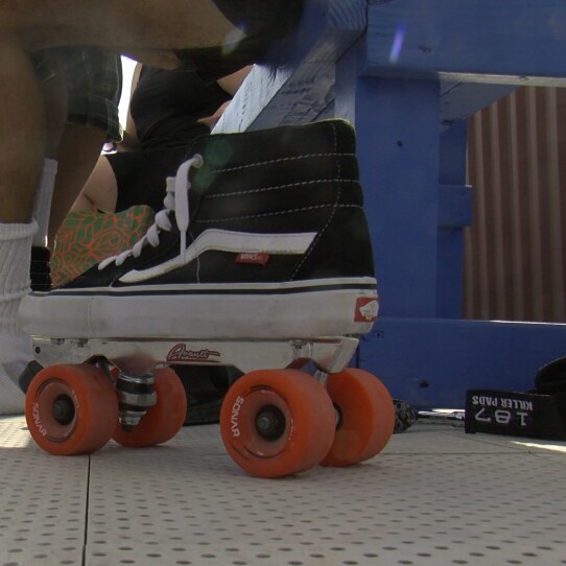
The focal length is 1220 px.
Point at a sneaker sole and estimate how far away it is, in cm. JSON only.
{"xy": [207, 312], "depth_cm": 82.1}
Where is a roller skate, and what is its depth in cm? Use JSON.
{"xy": [226, 308], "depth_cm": 81.4}
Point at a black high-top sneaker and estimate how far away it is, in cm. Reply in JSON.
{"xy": [235, 249], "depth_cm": 82.1}
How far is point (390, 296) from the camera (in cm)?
106.0
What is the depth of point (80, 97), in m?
1.241
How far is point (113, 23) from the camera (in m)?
0.982
